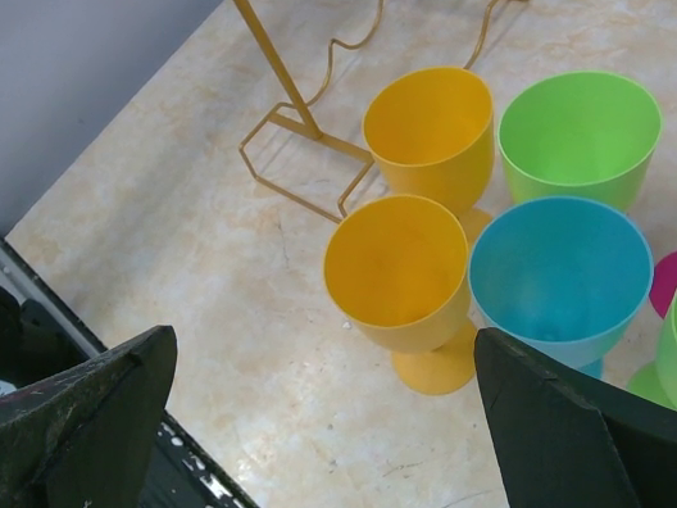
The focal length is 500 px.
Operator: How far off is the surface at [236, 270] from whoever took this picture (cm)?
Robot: About 52.4cm.
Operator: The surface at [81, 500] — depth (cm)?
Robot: The camera is 9.3cm from the surface at [81, 500].
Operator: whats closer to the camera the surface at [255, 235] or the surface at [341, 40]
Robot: The surface at [255, 235] is in front.
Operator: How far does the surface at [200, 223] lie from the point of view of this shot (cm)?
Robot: 57.3cm or so.
